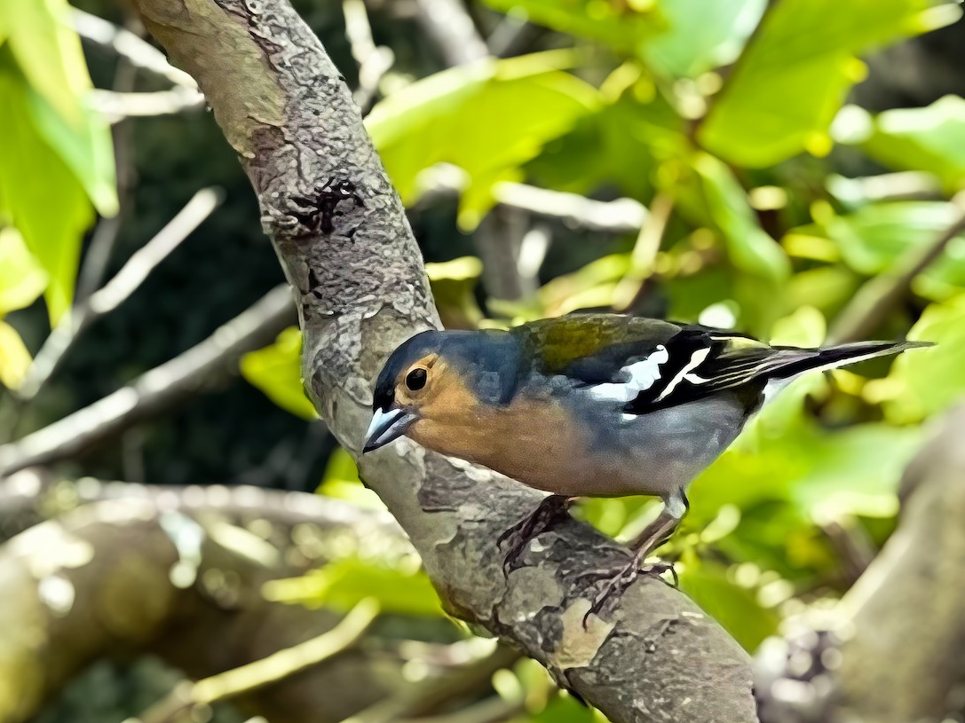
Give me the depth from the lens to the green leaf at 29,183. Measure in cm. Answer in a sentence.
The green leaf at 29,183 sits 54.0 cm from the camera.

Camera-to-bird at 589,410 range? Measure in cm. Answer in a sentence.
The z-distance from the camera to the bird at 589,410 is 40.1 cm.

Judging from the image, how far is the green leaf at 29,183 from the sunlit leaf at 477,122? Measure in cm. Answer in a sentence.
The segment joining the green leaf at 29,183 and the sunlit leaf at 477,122 has a length of 15.1 cm.

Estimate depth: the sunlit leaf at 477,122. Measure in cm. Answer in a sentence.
The distance from the camera to the sunlit leaf at 477,122 is 58.5 cm.

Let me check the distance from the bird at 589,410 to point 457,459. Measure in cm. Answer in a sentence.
Going straight from the bird at 589,410 to point 457,459 covers 3.4 cm.

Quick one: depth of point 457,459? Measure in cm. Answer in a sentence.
Point 457,459 lies at roughly 39.3 cm from the camera.

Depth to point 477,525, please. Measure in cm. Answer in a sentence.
The camera sees point 477,525 at a depth of 37.7 cm.

